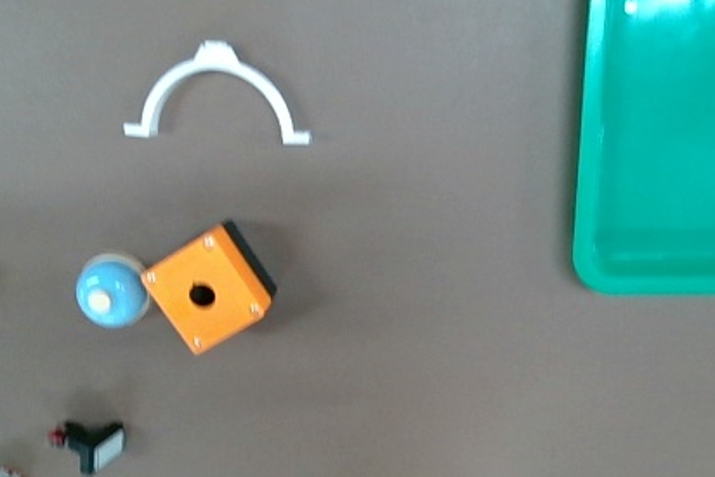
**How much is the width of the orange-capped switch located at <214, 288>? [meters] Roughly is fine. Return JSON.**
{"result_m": 0.09}

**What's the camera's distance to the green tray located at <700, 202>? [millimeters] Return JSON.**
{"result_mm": 552}

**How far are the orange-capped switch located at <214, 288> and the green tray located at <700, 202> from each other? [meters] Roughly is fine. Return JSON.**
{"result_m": 0.40}

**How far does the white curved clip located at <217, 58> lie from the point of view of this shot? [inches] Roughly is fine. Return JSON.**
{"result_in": 21}

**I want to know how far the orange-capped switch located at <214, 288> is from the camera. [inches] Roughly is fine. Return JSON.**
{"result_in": 21}

